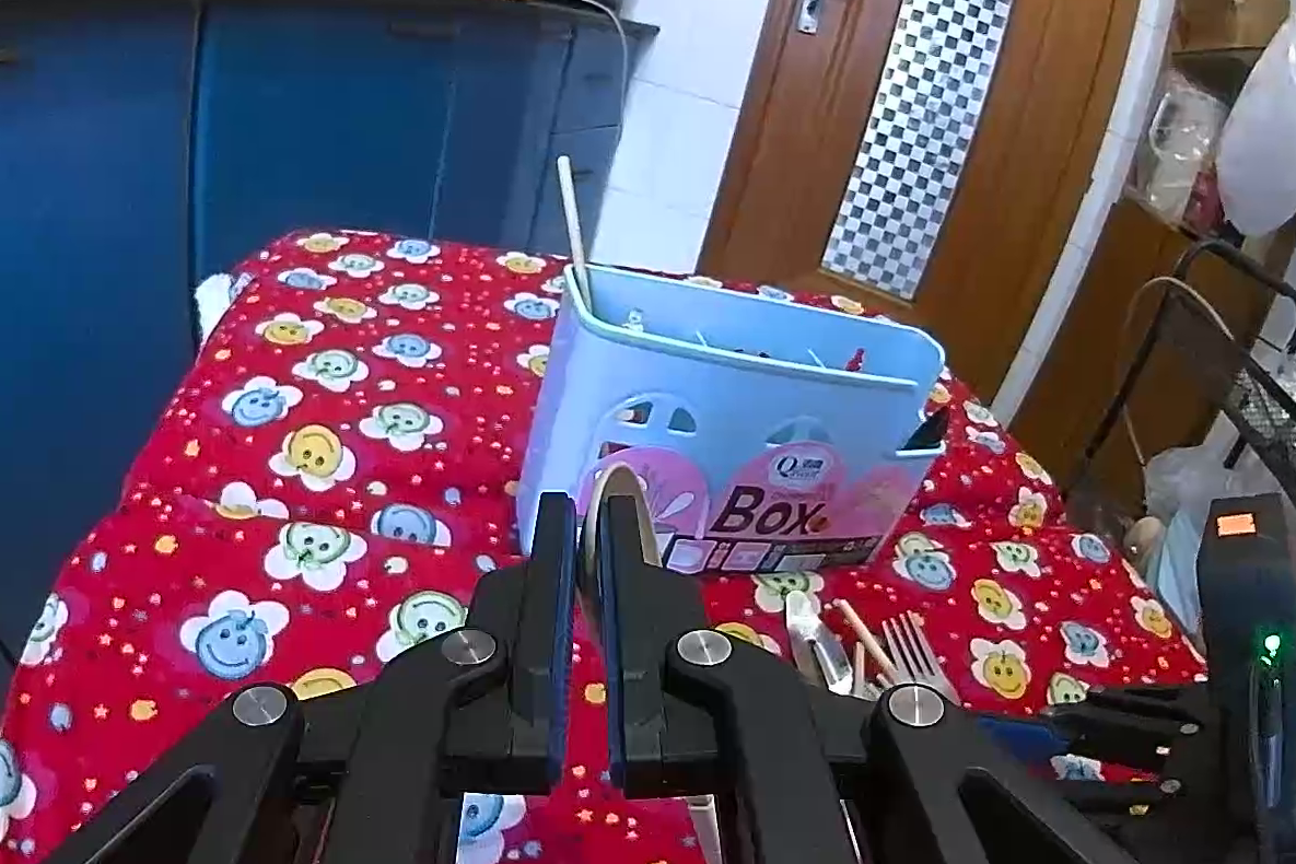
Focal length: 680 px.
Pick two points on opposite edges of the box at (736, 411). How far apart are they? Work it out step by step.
True size ≈ 12.7 cm
Opposite edges: (711, 571), (756, 291)
Size in pixels = √((756 - 711)² + (571 - 291)²) = 284 px
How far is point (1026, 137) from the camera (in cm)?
129.1
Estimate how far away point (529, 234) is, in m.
1.45
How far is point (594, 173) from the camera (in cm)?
164.9
